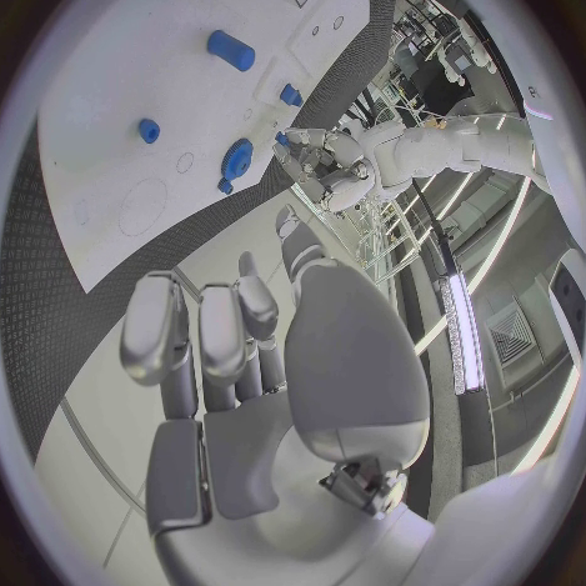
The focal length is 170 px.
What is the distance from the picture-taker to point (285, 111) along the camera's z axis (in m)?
0.235

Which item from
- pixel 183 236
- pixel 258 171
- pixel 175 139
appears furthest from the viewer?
pixel 258 171

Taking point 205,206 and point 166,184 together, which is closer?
point 166,184

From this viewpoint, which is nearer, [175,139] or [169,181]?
[175,139]

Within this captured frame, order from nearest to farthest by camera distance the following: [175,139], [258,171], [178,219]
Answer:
[175,139]
[178,219]
[258,171]

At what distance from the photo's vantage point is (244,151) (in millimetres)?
221

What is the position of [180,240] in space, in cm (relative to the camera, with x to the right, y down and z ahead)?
(-20.5, -7.7, 26.2)

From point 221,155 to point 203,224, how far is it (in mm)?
134

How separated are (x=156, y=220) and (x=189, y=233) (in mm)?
104

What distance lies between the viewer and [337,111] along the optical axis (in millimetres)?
429

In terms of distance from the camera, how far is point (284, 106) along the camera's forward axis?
0.221 meters

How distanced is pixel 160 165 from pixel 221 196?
0.555ft

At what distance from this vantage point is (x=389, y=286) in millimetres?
2589

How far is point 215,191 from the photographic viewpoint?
25.8cm

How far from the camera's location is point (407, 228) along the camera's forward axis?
49.03 inches

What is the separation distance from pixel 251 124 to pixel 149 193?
16.5cm

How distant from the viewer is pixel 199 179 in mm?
197

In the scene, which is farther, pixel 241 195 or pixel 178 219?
pixel 241 195

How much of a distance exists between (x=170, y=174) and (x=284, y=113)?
8.51 inches

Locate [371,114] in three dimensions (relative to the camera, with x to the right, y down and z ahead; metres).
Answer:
(0.364, -0.655, 0.555)

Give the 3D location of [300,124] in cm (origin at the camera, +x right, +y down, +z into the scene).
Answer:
(1.9, -32.3, 32.6)

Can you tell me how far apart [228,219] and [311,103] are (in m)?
0.306

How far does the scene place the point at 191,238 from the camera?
0.294 meters
